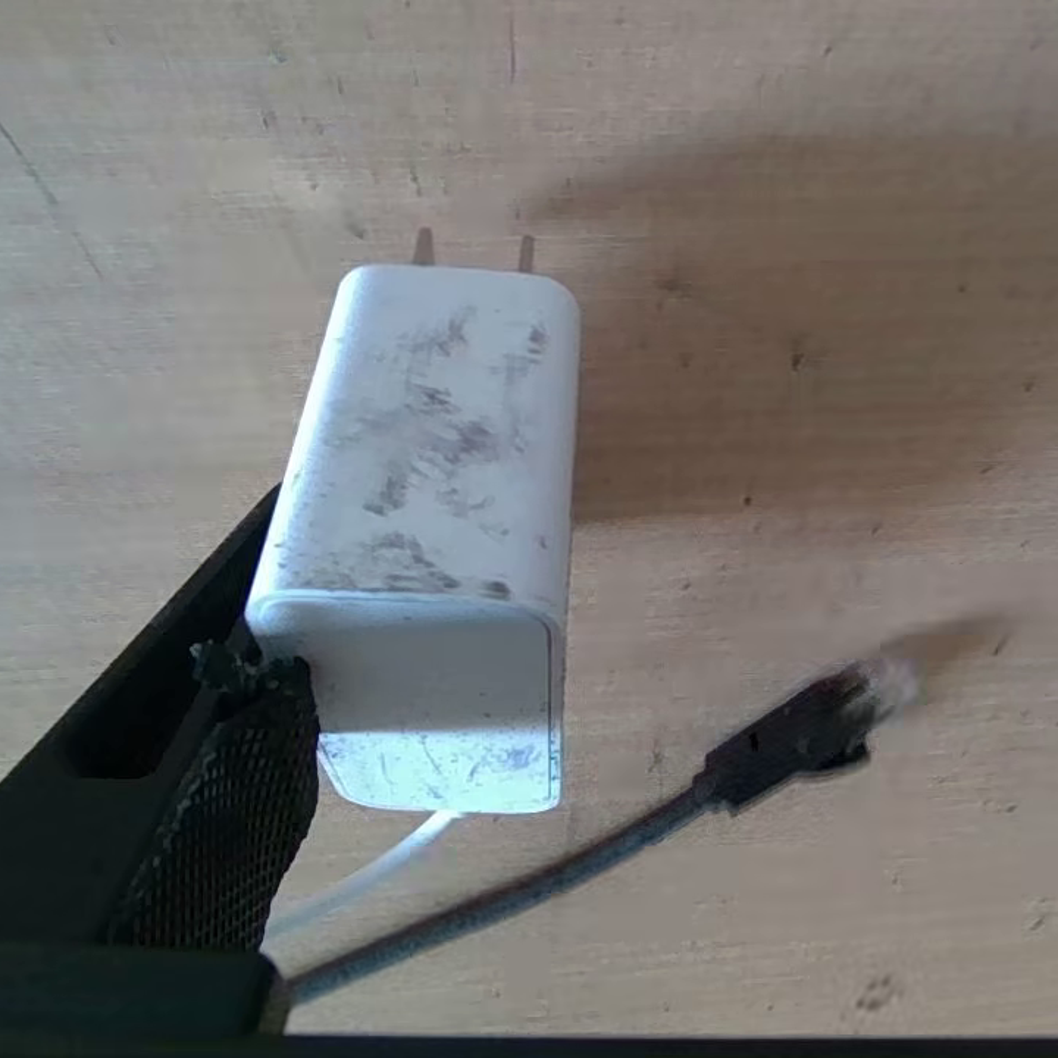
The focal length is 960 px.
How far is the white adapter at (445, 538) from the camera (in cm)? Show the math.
Real size ≈ 2.7 cm
Endpoints: (269, 531), (567, 543)
Size in pixels = sqrt((567 - 269)^2 + (543 - 531)^2) = 298 px
Distance = focal length * real size / size in pixels = 960 * 2.7 / 298 = 8.7 cm
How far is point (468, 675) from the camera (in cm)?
9.2
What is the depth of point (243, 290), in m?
0.144
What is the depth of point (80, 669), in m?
0.171
